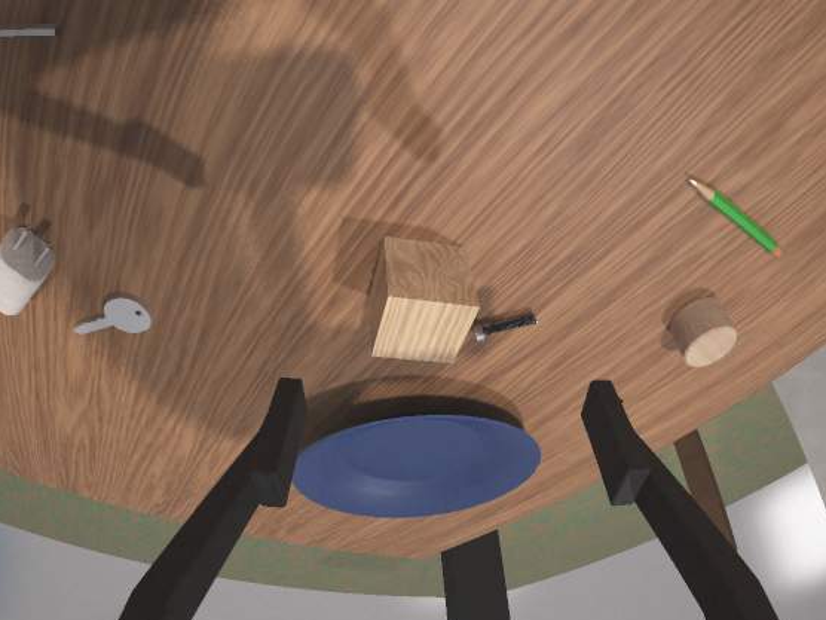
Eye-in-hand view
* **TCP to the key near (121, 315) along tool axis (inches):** 3.1
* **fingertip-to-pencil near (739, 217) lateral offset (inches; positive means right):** 5.8
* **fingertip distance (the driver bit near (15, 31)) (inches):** 7.6
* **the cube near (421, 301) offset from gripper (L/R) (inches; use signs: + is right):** -0.3
